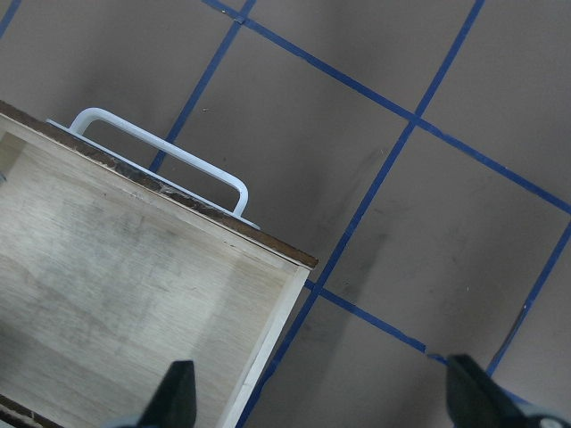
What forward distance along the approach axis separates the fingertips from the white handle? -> 8.2 inches
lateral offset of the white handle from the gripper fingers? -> Left 7.2 inches
